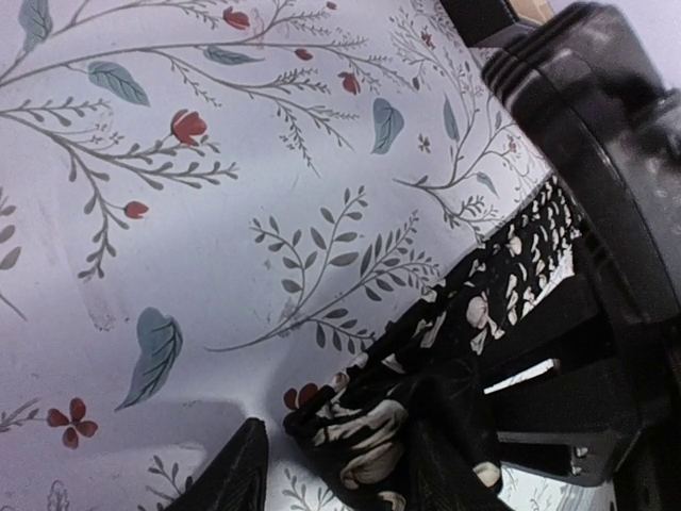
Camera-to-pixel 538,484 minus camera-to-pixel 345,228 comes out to 7.9 centimetres.
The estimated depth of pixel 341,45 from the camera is 14.8 centimetres.
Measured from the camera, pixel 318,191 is 12.5 centimetres away.
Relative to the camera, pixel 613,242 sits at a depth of 4.0 centimetres.
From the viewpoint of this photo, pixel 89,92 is 8.0 centimetres away.
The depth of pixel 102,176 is 8.1 centimetres.
